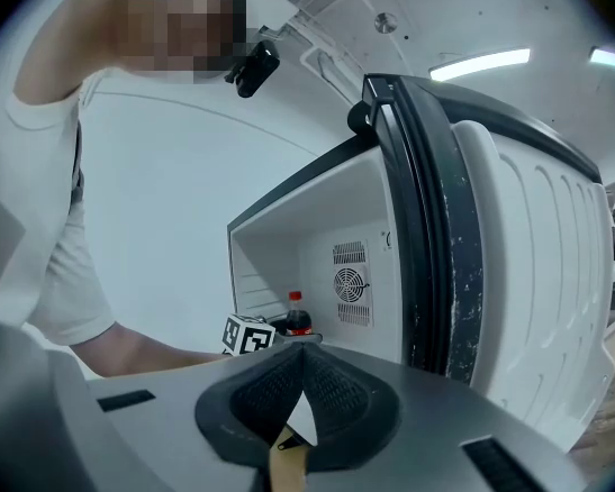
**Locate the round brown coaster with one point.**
Not in the image.

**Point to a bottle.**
(296, 315)

